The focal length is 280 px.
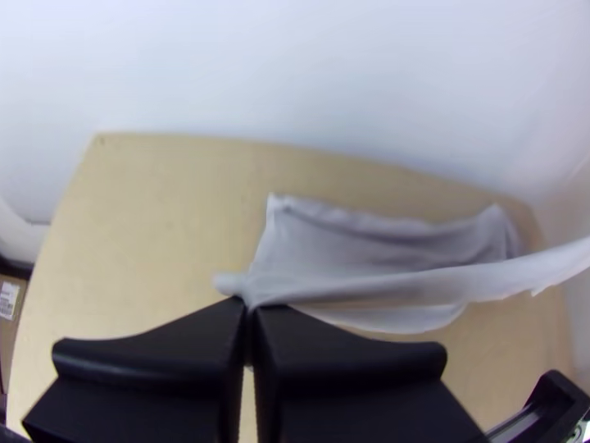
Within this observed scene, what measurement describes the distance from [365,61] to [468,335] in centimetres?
46.2

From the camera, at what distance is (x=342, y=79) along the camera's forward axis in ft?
1.35

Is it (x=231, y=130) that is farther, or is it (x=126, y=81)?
(x=231, y=130)

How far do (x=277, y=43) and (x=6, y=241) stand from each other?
121.6 centimetres

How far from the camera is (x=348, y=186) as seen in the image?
1.581 ft

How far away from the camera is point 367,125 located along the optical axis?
1.623 feet

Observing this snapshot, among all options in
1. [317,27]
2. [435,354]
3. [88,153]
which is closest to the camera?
[435,354]

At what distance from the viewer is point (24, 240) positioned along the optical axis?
688 millimetres

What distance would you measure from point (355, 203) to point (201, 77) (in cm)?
31.6

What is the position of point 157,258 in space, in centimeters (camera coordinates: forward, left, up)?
(31.9, 16.8, -4.6)

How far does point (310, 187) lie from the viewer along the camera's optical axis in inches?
17.90

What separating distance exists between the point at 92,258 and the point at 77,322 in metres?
0.09

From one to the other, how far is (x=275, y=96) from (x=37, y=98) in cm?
44.4

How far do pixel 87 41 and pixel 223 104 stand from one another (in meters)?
0.26

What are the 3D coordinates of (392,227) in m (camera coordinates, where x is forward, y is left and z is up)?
(0.409, -0.148, -0.009)

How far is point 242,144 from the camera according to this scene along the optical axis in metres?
0.47

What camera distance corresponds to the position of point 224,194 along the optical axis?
40.3cm

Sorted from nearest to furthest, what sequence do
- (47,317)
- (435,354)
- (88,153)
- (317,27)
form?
(435,354) → (47,317) → (317,27) → (88,153)

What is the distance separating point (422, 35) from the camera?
34.5 centimetres

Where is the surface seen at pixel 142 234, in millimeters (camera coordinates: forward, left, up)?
(330, 197, -16)

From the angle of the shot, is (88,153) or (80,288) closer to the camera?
(80,288)

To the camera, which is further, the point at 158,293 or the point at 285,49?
the point at 285,49

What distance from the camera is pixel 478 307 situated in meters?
0.41
